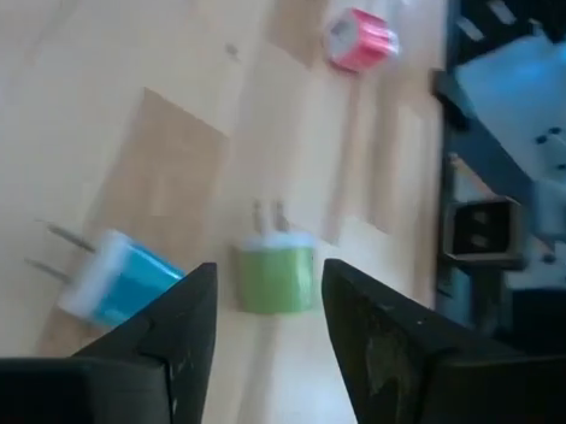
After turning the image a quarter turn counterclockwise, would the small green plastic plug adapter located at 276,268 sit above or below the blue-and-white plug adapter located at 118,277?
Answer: above
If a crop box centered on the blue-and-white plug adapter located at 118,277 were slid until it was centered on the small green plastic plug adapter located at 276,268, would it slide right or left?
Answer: right
